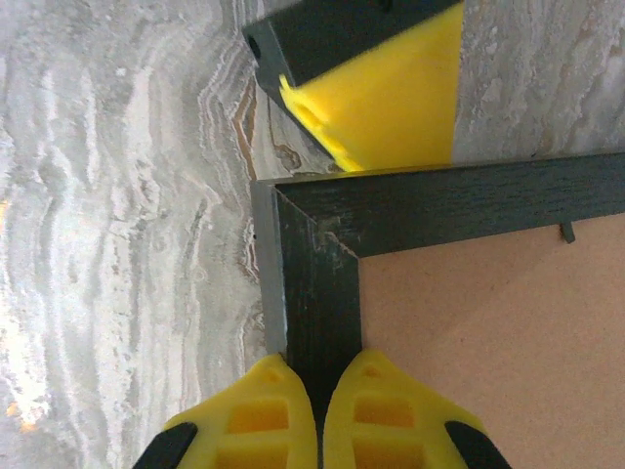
Pick the farther one: the spot at pixel (558, 141) or the spot at pixel (178, 334). Answer: The spot at pixel (558, 141).
At what distance from the camera does the spot at pixel (215, 291) appear in cm? Answer: 13.1 centimetres.
Which is at less depth: the spot at pixel (337, 375) or the spot at pixel (429, 167)? Answer: The spot at pixel (337, 375).
Next: the spot at pixel (330, 255) or the spot at pixel (265, 148), which is closer to the camera? Answer: The spot at pixel (330, 255).
Estimate the real-world distance between the spot at pixel (215, 291) and the spot at pixel (558, 141). I need it in cm. Answer: 15.3 centimetres.
Distance between the spot at pixel (178, 334) and the spot at pixel (265, 148) please
I need it in cm. Answer: 7.0 centimetres.
What is the direct line distance between the spot at pixel (429, 167) and the spot at pixel (337, 375) in cm? Answer: 6.0 centimetres.
